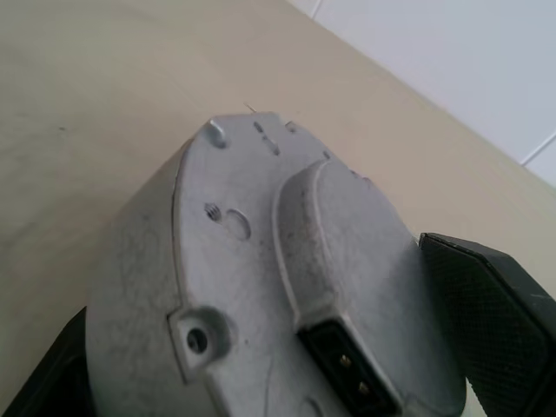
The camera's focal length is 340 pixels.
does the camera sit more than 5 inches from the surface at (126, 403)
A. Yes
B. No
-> B
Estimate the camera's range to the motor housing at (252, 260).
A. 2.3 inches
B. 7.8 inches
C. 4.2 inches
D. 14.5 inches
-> A
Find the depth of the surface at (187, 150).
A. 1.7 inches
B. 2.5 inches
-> B
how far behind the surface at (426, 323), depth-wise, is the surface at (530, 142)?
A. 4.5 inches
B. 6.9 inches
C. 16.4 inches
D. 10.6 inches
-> C
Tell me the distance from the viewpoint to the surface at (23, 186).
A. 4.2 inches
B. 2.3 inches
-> A
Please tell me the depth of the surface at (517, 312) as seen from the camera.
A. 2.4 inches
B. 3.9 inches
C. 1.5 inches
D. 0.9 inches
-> A
